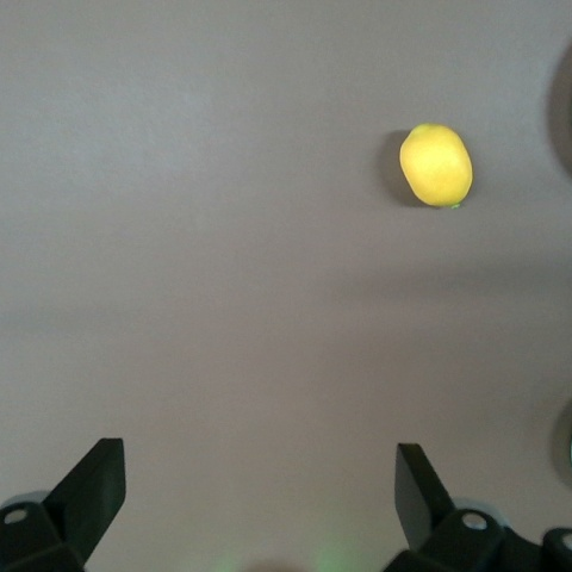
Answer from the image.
To get the tool pointing straight at the lemon, which way do I go and by how much? A rough figure will do.
148 mm to the right and 160 mm up
Tell me the along-axis distance from the gripper's tips to the lemon. A rough figure will do.
approx. 286 mm
